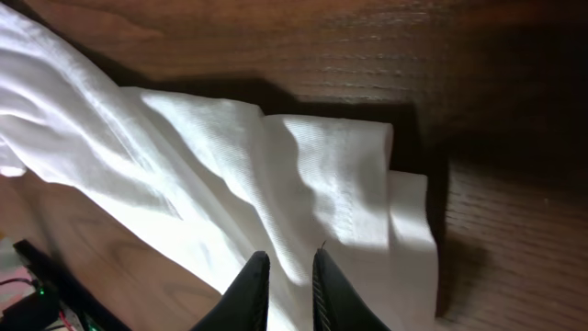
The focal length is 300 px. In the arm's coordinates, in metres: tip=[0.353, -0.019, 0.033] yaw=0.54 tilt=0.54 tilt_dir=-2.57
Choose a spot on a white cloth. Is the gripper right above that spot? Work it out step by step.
White cloth: at (231, 165)
Going straight down, the gripper lands at: (335, 217)
Offset right in the image ≈ -0.050 m
Offset up in the image ≈ 0.012 m
Image right, in the arm's axes = (cos(yaw), sin(yaw)) = (cos(0.54), sin(0.54)) = (0.858, 0.514)
Image up, in the arm's axes = (-sin(yaw), cos(yaw)) = (-0.514, 0.858)
Move = offset right * image right + offset up * image up = -0.050 * (0.858, 0.514) + 0.012 * (-0.514, 0.858) = (-0.049, -0.015) m
New position = tip + move = (0.353, -0.019) + (-0.049, -0.015) = (0.304, -0.034) m
Length of the move = sqrt((-0.049)^2 + (-0.015)^2) = 0.051 m
Lined up (within 0.02 m)? 0.051 >= 0.02, so no
